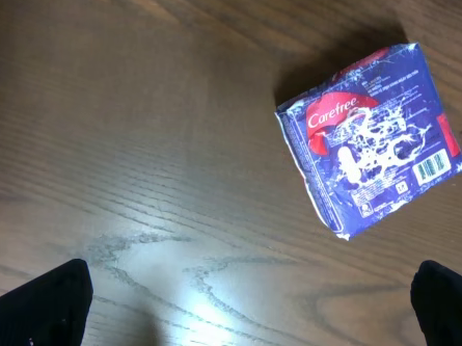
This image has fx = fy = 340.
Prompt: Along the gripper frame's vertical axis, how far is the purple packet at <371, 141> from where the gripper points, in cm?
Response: Down 3.1 centimeters.

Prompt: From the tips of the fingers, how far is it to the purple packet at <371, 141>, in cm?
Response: Around 19.8 centimeters.

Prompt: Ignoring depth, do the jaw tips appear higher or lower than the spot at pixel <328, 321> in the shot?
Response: Higher.

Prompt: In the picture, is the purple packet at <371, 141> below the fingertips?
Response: No.

